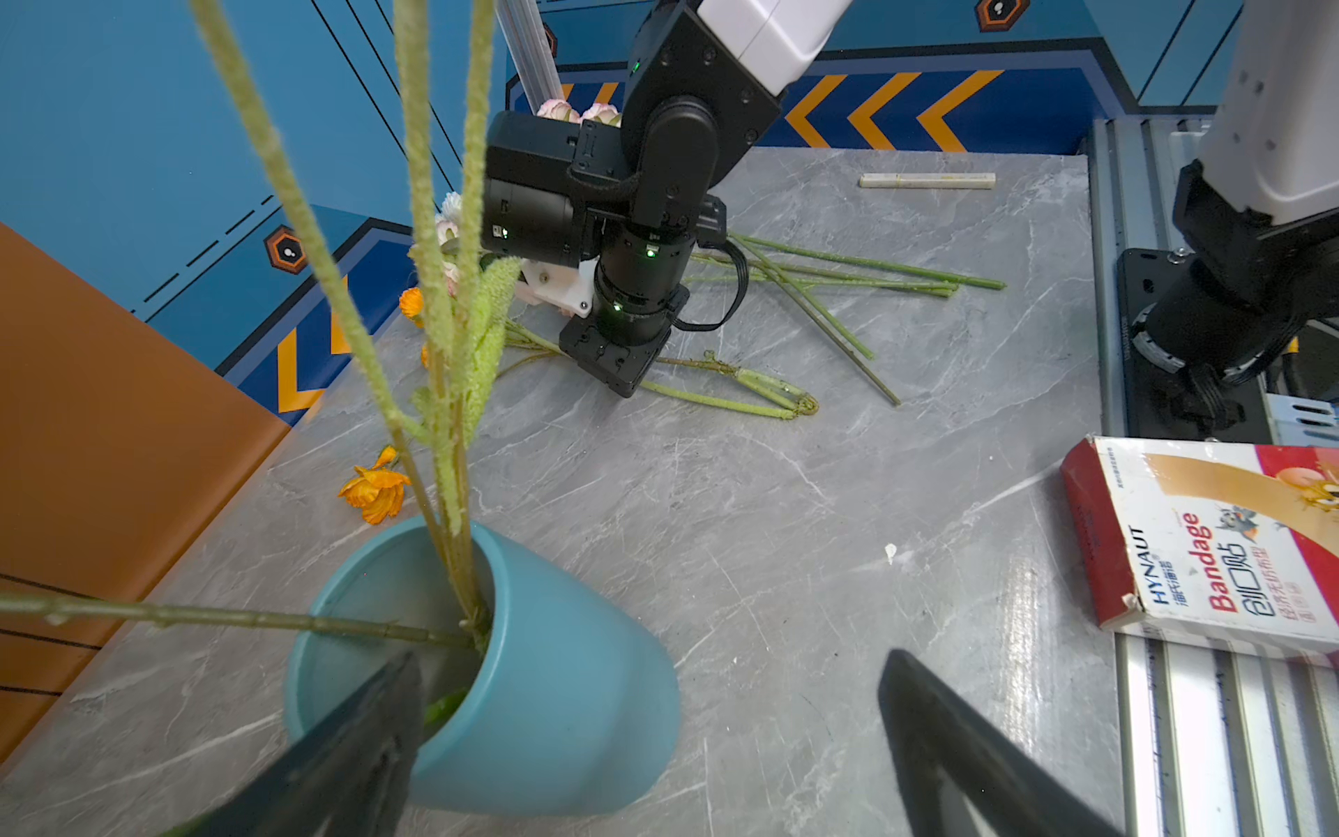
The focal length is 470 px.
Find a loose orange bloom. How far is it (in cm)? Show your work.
Pixel: (377, 489)
Edges: (359, 466), (402, 505)
Apparent span = √((402 - 359)² + (505 - 466)²) = 58 px
Actual span ≈ 4.9 cm
Depth = focal length · actual span / apparent span = 470 · 4.9 / 58 = 39.7 cm
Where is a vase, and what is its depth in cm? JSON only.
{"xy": [551, 689], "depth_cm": 14.9}
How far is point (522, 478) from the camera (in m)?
0.417
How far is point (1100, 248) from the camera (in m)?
0.425
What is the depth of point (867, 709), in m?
0.281
